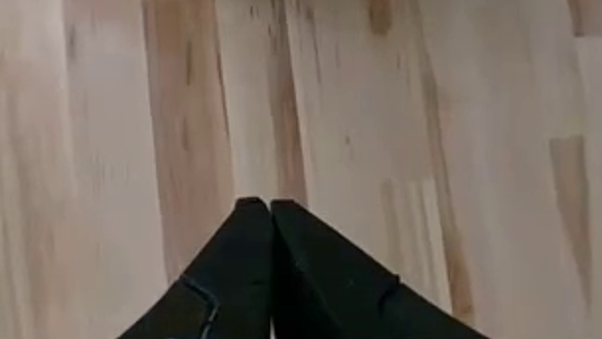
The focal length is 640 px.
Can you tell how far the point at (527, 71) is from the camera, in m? Roughly 0.458 m from the viewpoint.
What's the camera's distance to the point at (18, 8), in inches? Roughly 12.7 in from the viewpoint.
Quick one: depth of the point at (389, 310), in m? It's about 0.070 m away.
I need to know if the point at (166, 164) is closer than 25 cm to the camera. nope
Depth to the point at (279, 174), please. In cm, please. I'd say 37.6 cm.
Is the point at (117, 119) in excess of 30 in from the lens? nope
